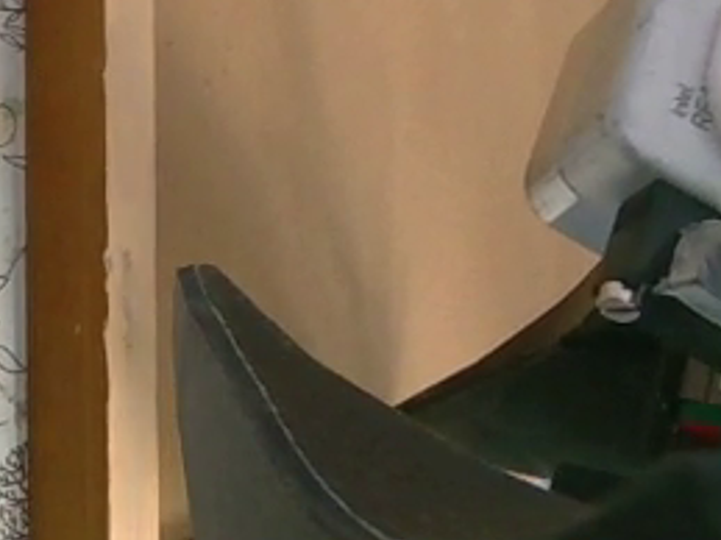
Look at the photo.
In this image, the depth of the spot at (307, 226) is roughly 30.0 cm.
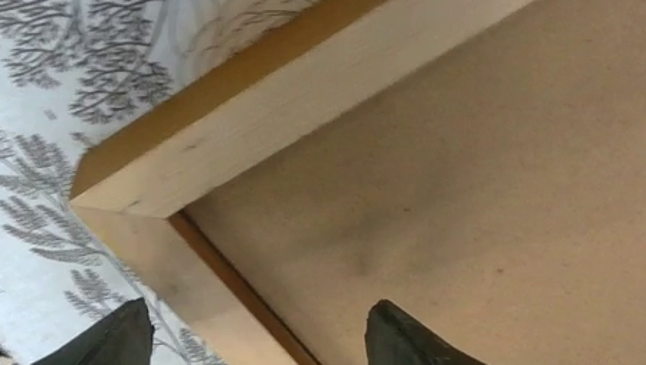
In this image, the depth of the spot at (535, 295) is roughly 17.4 cm.
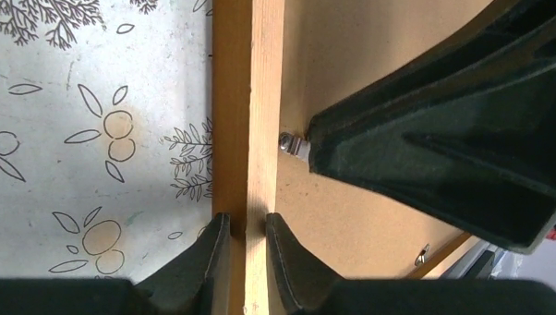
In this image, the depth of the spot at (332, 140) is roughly 13.9 cm.
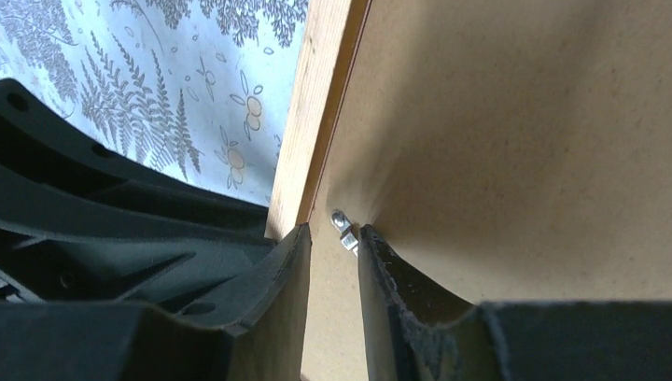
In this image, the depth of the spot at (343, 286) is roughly 17.8 cm.
